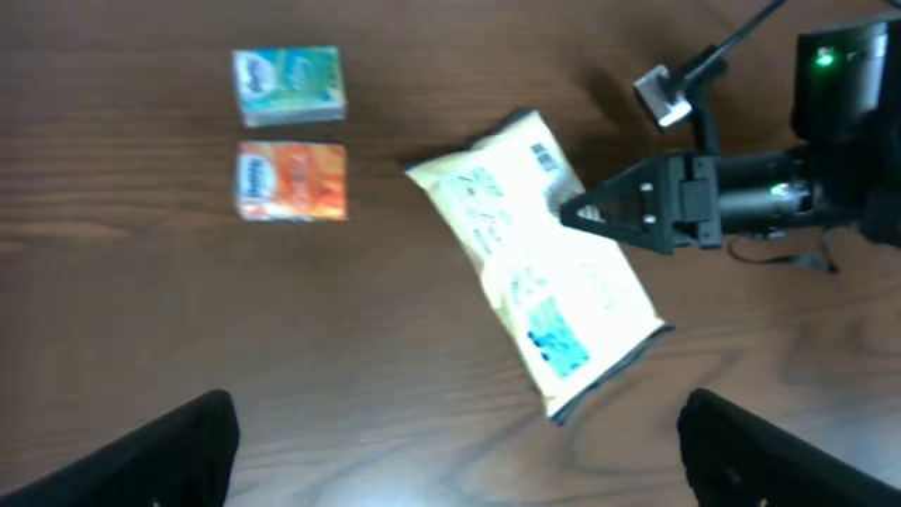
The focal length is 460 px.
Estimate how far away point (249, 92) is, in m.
0.327
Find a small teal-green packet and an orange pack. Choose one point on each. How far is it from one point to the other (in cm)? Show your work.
Small teal-green packet: at (289, 83), depth ≈ 33.4 cm
Orange pack: at (289, 185), depth ≈ 32.2 cm
Difference across the image ≈ 7.6 cm
Depth difference = 33.4 - 32.2 = 1.2 cm
Total distance = √(difference across the image² + depth difference²) = √(7.6² + 1.2²) = 7.7 cm
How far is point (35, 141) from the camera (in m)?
0.313
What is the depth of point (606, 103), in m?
0.432
